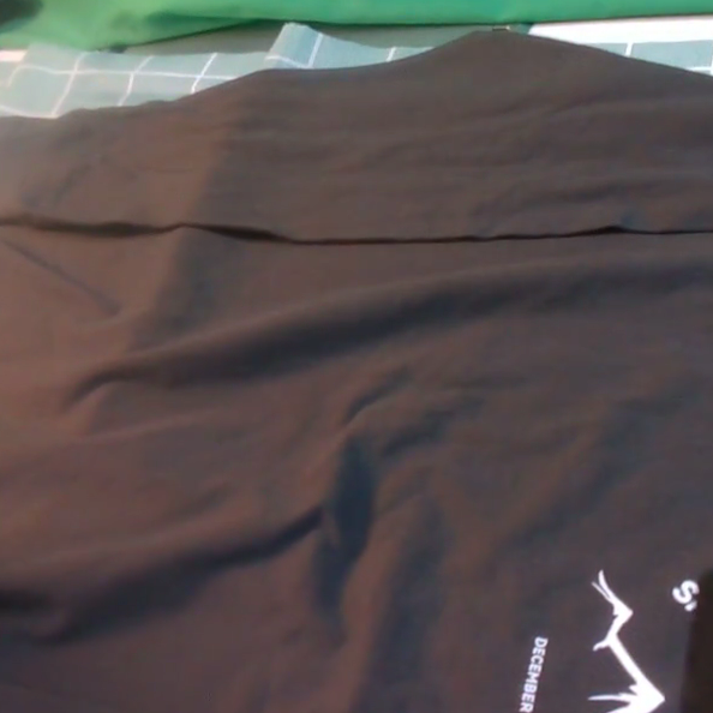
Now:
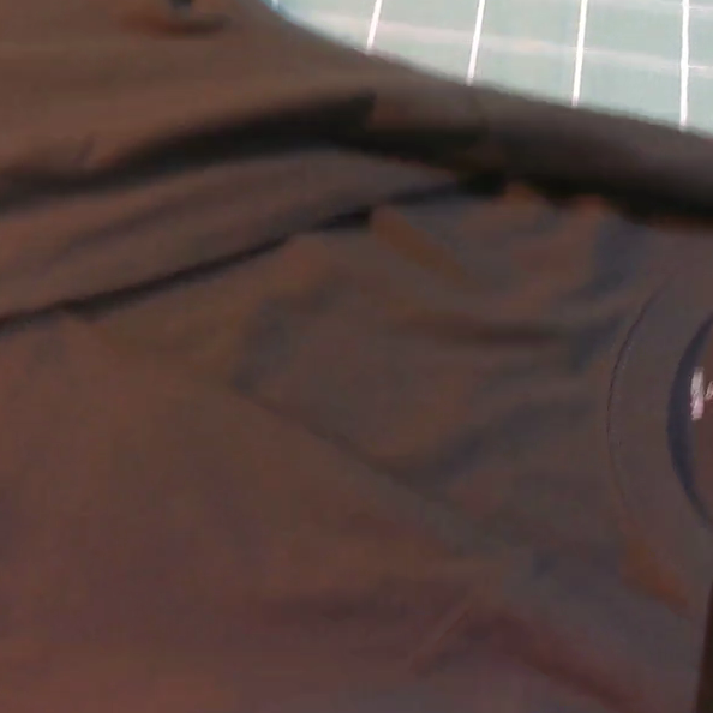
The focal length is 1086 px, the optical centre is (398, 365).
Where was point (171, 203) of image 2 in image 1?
[529, 331]
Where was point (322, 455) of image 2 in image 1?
[687, 543]
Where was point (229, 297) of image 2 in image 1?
[587, 406]
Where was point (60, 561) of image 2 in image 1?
[449, 637]
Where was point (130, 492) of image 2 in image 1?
[507, 578]
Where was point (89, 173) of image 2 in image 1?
[458, 312]
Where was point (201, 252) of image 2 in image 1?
[558, 370]
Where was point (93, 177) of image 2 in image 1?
[461, 315]
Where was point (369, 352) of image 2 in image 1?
out of view
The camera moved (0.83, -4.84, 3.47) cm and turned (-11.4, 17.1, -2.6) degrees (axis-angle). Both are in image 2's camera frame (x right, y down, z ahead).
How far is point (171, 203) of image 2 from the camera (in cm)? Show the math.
Same point in image 1: (529, 331)
Lens distortion: small
Without the rotation = (529, 331) rotated by (11.4, -17.1, 2.6) degrees = (207, 106)
Parallax in y = 106 - 203 = -97 px
Pixels from centre = 106 - 365 = -259 px
Depth = (focal length * move down - pixels from centre * move ahead) / parallax = (1086 * (-4.84) - (-259) * 3.47) / (-97) = (-5256.24 - (-898.73)) / (-97) = -4357.51 / (-97) = 44.9 cm
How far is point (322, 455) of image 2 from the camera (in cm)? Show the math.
Same point in image 1: (687, 543)
Lens distortion: small
Without the rotation = (687, 543) rotated by (11.4, -17.1, 2.6) degrees = (351, 327)
Parallax in y = 327 - 455 = -128 px
Pixels from centre = 327 - 365 = -38 px
Depth = (focal length * move down - pixels from centre * move ahead) / parallax = (1086 * (-4.84) - (-38) * 3.47) / (-128) = (-5256.24 - (-131.86)) / (-128) = -5124.38 / (-128) = 40.0 cm
